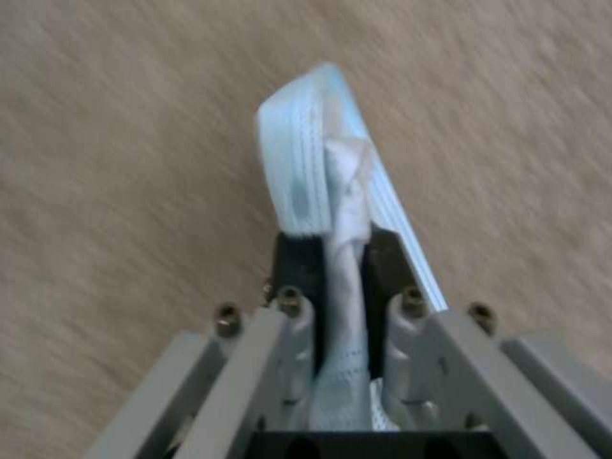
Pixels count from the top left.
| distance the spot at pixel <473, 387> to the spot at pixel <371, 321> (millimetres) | 39 |
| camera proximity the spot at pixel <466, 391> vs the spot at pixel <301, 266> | spot at pixel <466, 391> |
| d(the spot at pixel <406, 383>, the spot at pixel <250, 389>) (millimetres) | 51 |
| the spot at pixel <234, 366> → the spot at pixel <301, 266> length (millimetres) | 43 |
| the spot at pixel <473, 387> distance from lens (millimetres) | 65 |
